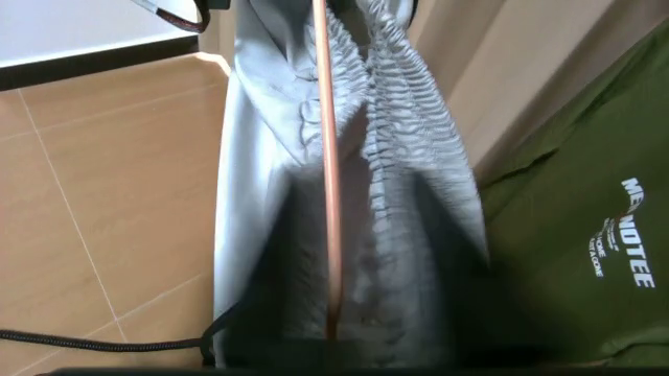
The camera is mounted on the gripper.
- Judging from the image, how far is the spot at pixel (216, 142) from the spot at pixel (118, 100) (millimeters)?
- 484 millimeters
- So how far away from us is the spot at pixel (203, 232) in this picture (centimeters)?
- 117.6 centimeters
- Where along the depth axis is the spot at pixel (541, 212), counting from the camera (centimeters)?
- 55.9 centimeters
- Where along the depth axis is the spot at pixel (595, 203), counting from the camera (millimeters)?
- 465 millimeters
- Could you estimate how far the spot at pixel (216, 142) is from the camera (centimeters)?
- 142.7 centimeters
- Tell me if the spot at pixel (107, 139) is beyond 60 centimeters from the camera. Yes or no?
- yes
